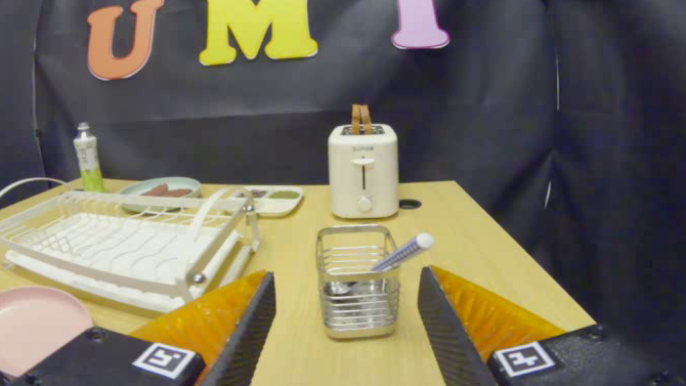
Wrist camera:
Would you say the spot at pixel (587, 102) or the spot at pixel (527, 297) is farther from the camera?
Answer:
spot at pixel (587, 102)
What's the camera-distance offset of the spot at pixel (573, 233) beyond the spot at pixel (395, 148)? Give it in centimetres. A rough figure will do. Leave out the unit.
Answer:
19
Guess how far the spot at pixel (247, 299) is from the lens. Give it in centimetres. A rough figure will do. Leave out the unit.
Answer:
13
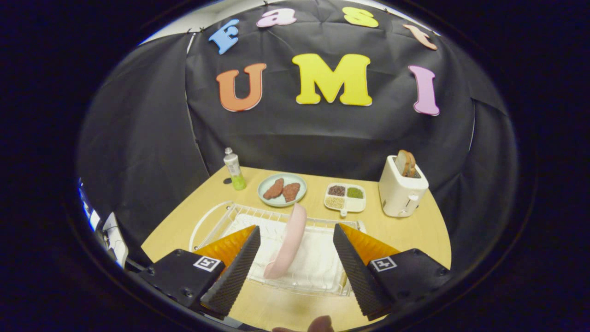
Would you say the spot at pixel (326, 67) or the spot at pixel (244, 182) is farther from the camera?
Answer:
spot at pixel (244, 182)
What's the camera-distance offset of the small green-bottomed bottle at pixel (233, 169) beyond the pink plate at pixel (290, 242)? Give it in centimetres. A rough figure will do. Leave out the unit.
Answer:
35
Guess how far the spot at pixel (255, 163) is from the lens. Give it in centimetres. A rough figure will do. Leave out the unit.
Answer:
81
